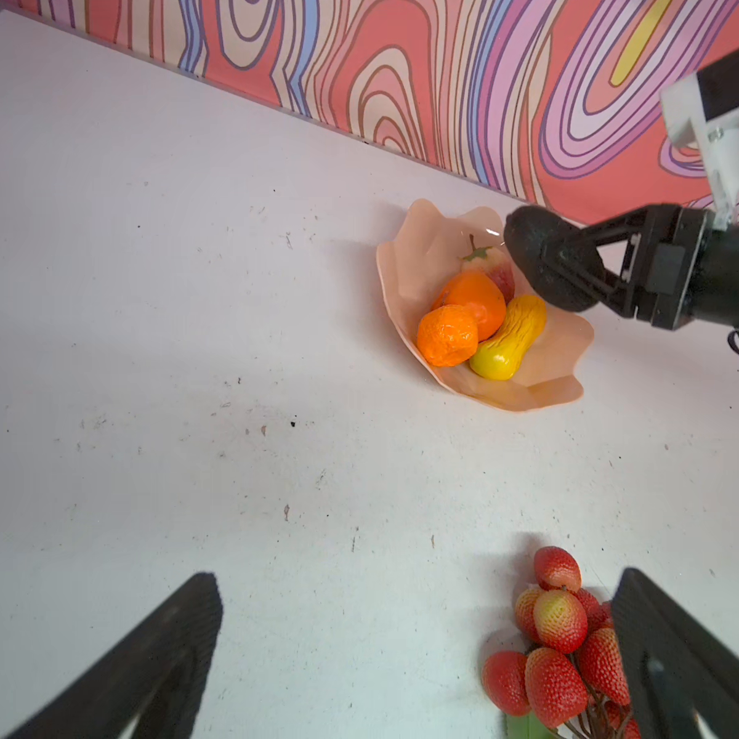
Would the centre of the photo get closer to the yellow elongated fruit located at <495, 363> if the yellow elongated fruit located at <495, 363> were nudged slightly leftward?
yes
Is the gripper's right side, from the camera's view, the side facing the yellow elongated fruit located at <495, 363>?
yes
